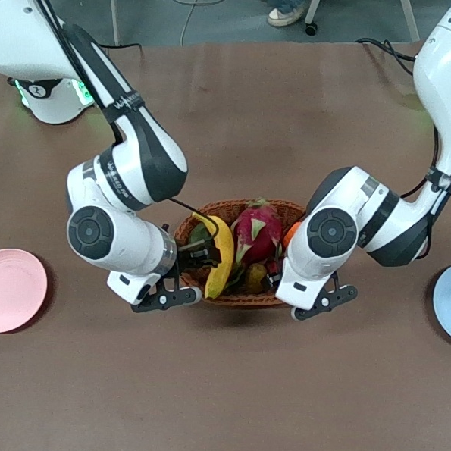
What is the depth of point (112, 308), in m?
1.12
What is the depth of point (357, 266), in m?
1.14
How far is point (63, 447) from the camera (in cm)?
101.3
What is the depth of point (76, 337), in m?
1.10
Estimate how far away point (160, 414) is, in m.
1.04
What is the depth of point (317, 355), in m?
1.07
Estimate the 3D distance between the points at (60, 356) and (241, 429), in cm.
42.6
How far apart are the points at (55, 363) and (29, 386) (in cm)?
7.0
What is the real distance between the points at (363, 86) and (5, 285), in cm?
102.7
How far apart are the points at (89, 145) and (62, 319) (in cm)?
46.3
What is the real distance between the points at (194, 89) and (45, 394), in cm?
84.3
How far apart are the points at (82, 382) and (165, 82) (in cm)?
81.1
